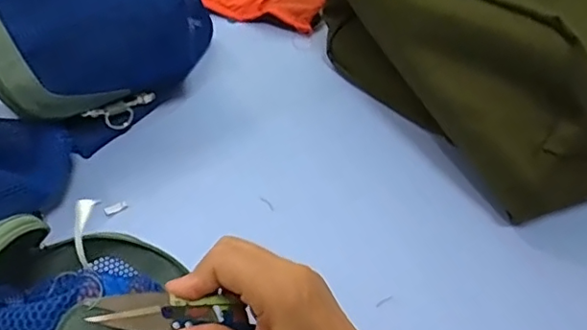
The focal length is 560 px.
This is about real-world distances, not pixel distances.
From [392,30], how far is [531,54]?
0.132m

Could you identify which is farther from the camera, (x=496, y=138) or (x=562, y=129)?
(x=496, y=138)

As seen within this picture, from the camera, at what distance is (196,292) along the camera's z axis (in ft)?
0.980

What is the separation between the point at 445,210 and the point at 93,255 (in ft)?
0.944

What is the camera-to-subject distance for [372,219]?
49.1 centimetres

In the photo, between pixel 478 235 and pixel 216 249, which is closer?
pixel 216 249

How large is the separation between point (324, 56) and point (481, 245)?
27.9 centimetres

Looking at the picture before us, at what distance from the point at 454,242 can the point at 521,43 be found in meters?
0.170

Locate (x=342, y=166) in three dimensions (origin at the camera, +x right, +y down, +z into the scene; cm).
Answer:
(4.7, 0.2, 52.4)

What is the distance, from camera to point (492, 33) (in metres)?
0.435

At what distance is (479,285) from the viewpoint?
462mm

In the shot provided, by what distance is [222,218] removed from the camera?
501 mm

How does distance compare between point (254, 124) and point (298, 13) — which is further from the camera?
point (298, 13)

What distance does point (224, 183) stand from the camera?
0.521 meters

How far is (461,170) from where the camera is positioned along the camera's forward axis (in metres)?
0.508

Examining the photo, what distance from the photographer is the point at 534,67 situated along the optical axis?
41.2 cm

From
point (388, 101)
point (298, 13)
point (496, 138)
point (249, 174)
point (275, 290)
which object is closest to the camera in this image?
point (275, 290)

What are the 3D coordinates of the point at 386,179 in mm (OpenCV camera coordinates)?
(86, 15, 511)

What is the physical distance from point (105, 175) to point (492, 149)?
1.147 feet

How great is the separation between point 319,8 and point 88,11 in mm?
251

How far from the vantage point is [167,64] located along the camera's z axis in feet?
1.812

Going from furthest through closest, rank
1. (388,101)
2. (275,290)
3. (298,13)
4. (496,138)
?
(298,13) → (388,101) → (496,138) → (275,290)

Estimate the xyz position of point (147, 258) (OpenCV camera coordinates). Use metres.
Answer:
(-0.097, 0.063, 0.377)
